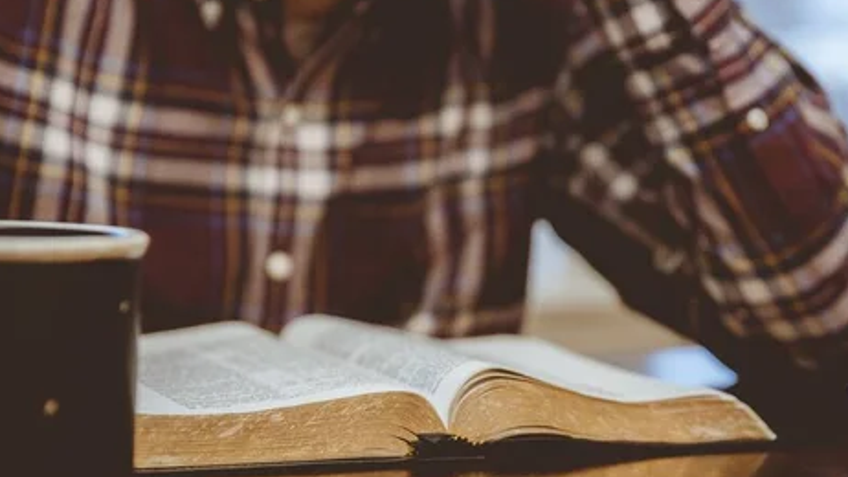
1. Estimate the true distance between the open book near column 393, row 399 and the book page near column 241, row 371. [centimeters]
Best guess: 9.9 centimeters.
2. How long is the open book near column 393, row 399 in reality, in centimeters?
Around 26.1 centimeters, longest side.
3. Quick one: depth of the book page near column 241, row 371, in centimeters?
It's 82.6 centimeters away.
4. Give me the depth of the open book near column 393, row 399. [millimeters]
That's 756 millimeters.
